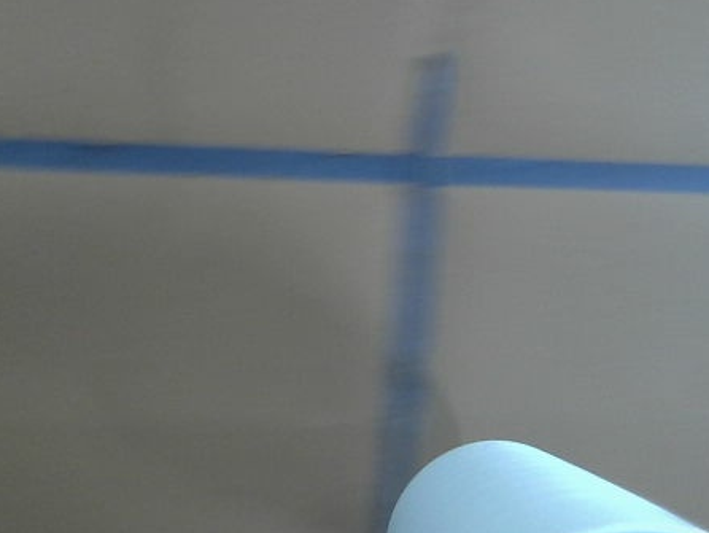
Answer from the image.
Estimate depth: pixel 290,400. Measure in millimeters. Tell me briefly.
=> The distance from the camera to pixel 290,400 is 232 millimeters.
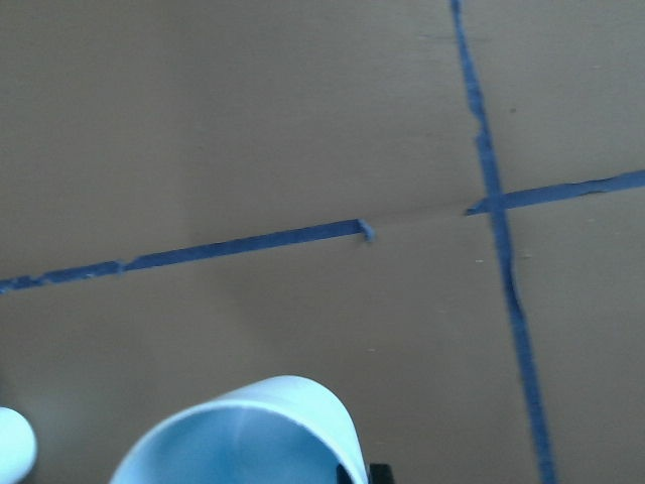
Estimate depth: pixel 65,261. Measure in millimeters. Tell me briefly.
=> The distance from the camera to pixel 65,261 is 350 millimeters.
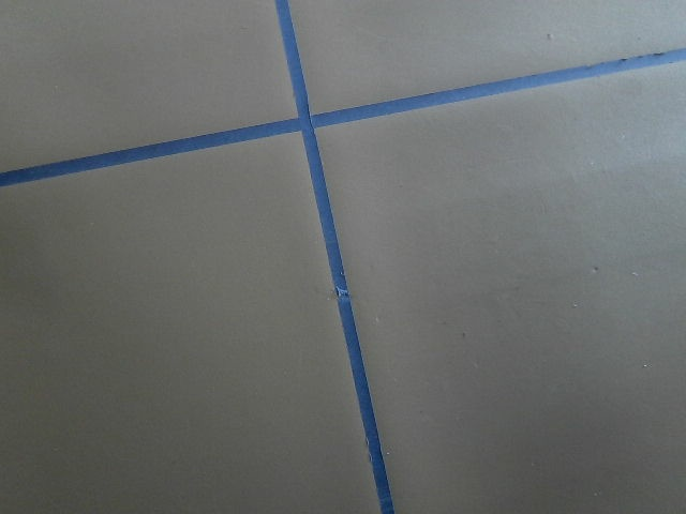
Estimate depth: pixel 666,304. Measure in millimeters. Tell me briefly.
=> The distance from the camera to pixel 666,304 is 409 millimeters.
